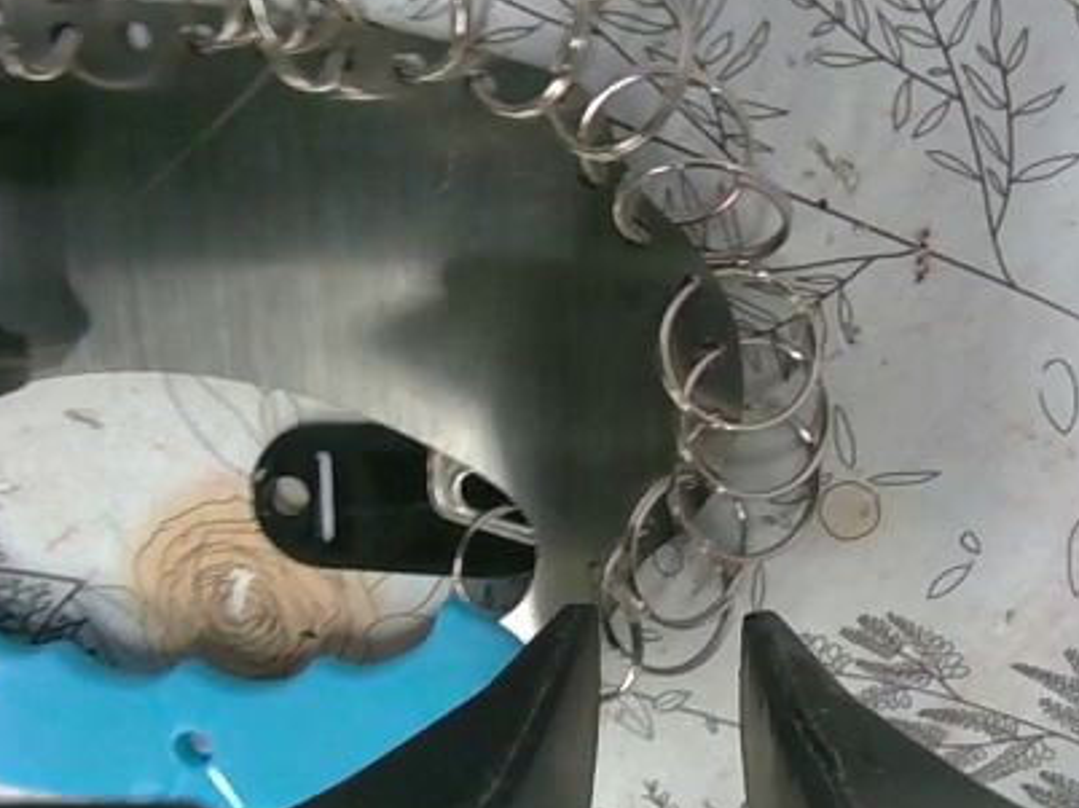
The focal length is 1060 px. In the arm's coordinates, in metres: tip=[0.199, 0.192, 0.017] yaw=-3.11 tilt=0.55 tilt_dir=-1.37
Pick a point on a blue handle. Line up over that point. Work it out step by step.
Blue handle: pixel (46, 720)
Going straight down, the gripper lands at: (678, 595)
Offset right in the picture ≈ -0.103 m
Offset up in the picture ≈ -0.023 m
Picture right, in the arm's axes = (cos(yaw), sin(yaw)) = (cos(-3.11), sin(-3.11)) = (-1.000, -0.032)
Picture up, in the arm's axes = (-sin(yaw), cos(yaw)) = (0.032, -1.000)
Move = offset right × picture right + offset up × picture up = -0.103 × (-1.000, -0.032) + (-0.023) × (0.032, -1.000) = (0.102, 0.026) m
Target = tip + move = (0.199, 0.192) + (0.102, 0.026) = (0.301, 0.218) m
Length of the move = √(0.102² + 0.026²) = 0.105 m
Lined up before the move (within 0.02 m)? 0.105 ≥ 0.02, so no
